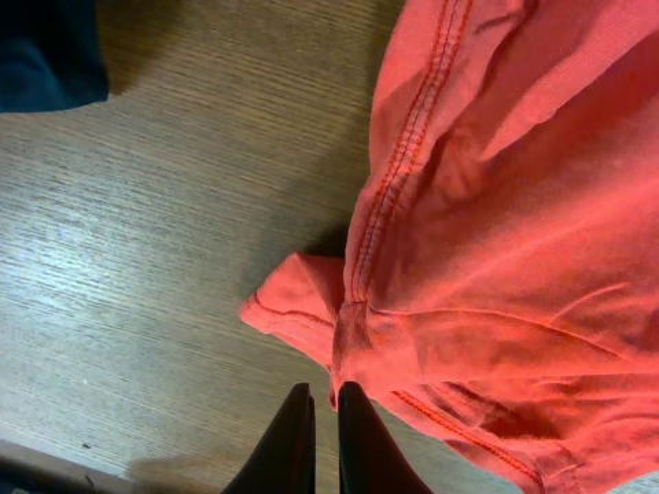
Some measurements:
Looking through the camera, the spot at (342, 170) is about 0.174 meters away.
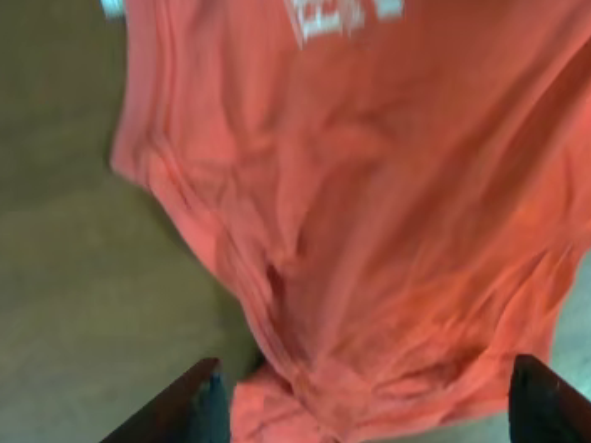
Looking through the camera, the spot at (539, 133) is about 0.313 meters away.
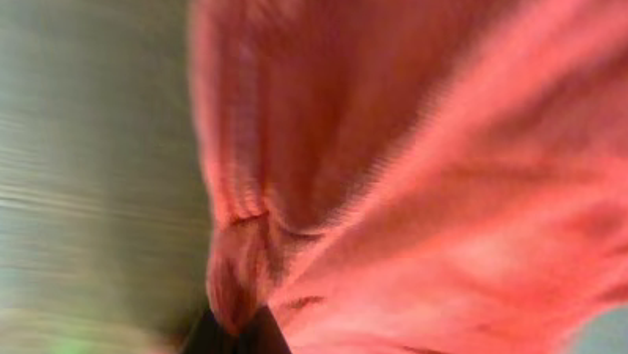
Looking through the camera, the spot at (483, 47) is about 0.146 meters away.
